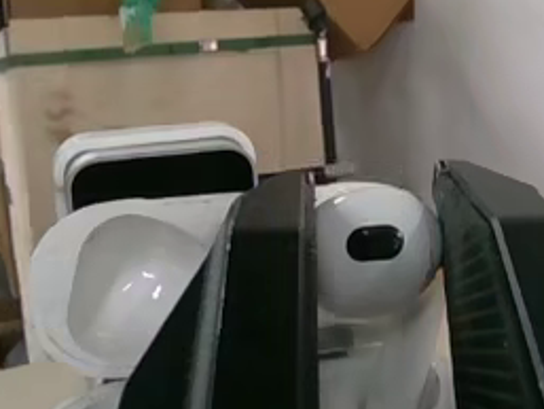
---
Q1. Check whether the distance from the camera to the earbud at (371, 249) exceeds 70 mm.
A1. yes

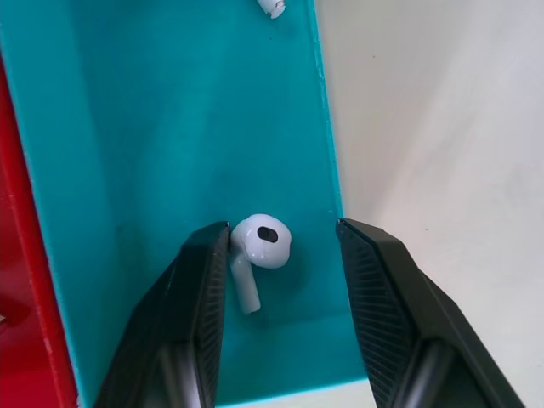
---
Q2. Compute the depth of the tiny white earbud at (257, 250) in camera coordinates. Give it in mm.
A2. 99 mm

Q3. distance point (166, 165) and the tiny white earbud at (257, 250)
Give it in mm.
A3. 40 mm

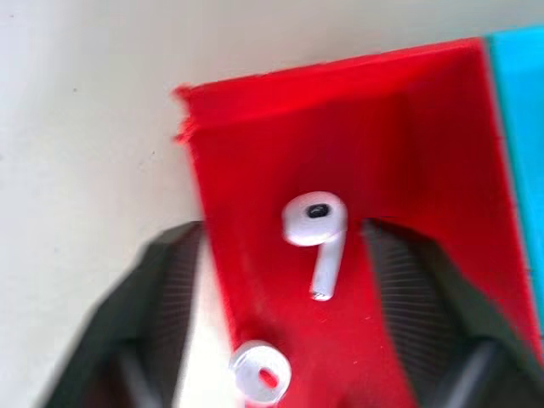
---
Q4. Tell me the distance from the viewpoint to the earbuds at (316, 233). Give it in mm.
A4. 98 mm

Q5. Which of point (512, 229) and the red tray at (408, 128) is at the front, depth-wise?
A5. point (512, 229)

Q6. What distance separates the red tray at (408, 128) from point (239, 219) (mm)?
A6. 61 mm

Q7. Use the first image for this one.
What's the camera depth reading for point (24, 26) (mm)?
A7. 986 mm

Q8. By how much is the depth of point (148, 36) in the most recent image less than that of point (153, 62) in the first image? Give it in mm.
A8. 944 mm

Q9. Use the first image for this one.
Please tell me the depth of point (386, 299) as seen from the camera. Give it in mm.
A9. 93 mm

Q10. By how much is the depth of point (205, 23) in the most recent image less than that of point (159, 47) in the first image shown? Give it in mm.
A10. 943 mm

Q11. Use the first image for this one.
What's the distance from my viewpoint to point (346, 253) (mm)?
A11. 93 mm

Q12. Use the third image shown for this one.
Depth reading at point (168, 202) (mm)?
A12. 111 mm

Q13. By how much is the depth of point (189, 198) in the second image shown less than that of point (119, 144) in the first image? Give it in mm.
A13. 77 mm

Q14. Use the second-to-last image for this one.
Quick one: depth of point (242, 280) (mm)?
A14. 103 mm

